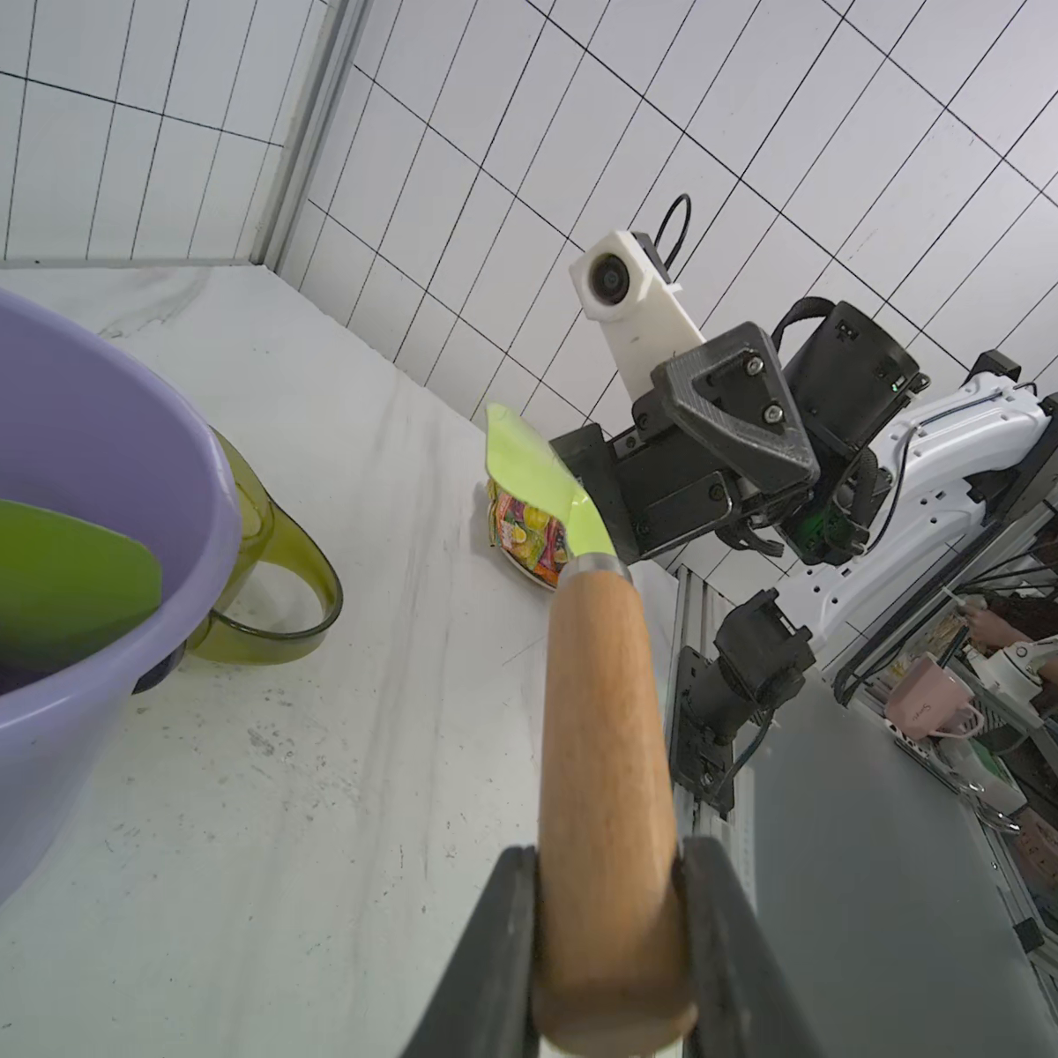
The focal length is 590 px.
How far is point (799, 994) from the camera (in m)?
0.45
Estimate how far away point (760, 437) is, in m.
0.23
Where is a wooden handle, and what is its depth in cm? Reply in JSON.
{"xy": [609, 997], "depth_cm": 7.1}
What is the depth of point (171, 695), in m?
0.33
